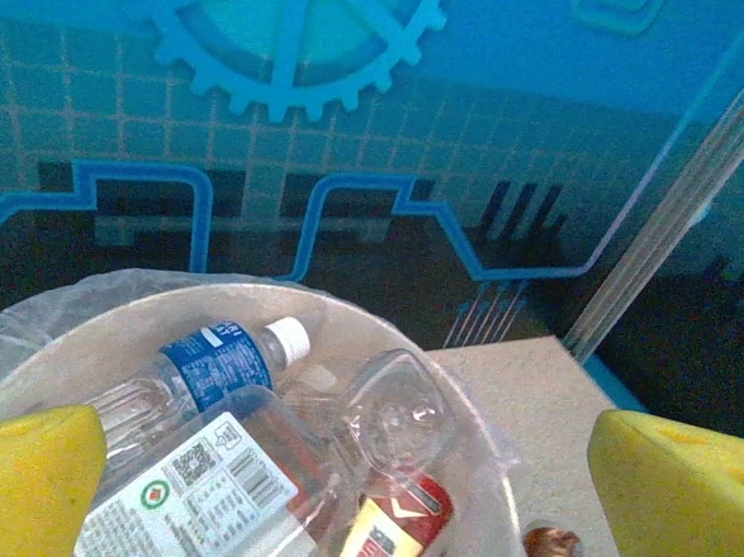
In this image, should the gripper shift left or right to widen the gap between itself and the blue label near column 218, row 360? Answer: right
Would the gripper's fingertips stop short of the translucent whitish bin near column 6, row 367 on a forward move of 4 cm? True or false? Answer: true
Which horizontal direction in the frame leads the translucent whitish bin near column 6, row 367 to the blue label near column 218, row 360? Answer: right
